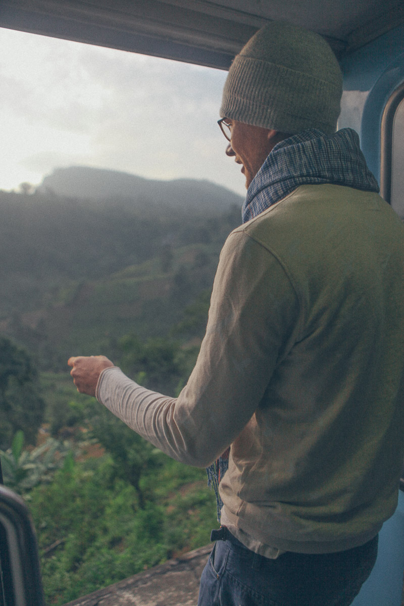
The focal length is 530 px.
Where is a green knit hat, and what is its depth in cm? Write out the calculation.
Location: (284, 82)
Edges: (225, 81), (341, 83)
Apparent size = sqrt((341 - 225)^2 + (83 - 81)^2) = 116 px
Physical size ≈ 22.1 cm
Depth = focal length * physical size / apparent size = 530 * 22.1 / 116 = 101.0 cm
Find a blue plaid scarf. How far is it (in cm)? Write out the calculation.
Location: (288, 177)
Edges: (218, 519), (321, 134)
Apparent size = sqrt((321 - 218)^2 + (519 - 134)^2) = 399 px
Physical size ≈ 72.3 cm
Depth = focal length * physical size / apparent size = 530 * 72.3 / 399 = 96.0 cm
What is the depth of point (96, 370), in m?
1.132
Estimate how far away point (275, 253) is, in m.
0.839
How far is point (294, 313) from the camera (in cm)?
85.5
